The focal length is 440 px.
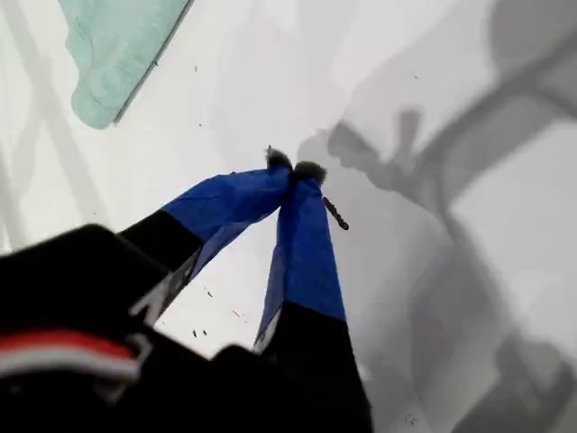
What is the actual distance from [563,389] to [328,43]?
0.511 ft

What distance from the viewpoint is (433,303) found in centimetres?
17.7

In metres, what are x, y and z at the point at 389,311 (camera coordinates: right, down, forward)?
(0.044, 0.041, 0.190)

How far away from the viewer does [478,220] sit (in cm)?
16.0

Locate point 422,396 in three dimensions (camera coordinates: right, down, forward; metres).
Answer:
(0.057, 0.076, 0.187)

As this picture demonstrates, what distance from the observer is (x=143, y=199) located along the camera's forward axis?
0.294m

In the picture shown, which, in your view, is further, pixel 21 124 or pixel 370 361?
pixel 21 124

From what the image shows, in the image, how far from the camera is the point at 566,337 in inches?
5.86

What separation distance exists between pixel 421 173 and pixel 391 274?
0.045m

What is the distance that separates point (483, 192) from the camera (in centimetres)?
15.7

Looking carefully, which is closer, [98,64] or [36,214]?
[98,64]

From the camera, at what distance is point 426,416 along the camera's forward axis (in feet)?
0.616

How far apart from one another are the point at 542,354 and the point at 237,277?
5.88 inches

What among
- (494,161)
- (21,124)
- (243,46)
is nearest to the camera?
(494,161)

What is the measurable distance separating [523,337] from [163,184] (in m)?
0.209

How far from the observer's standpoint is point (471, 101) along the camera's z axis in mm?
154

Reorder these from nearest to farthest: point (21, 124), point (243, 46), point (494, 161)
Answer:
point (494, 161) → point (243, 46) → point (21, 124)

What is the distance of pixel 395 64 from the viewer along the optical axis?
169mm

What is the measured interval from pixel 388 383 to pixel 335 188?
9.0 centimetres

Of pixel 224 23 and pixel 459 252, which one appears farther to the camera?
pixel 224 23

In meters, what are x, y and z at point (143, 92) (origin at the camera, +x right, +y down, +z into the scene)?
(-0.087, -0.076, 0.273)

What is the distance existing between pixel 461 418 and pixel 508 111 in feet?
0.391

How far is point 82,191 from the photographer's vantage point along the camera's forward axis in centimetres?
34.9
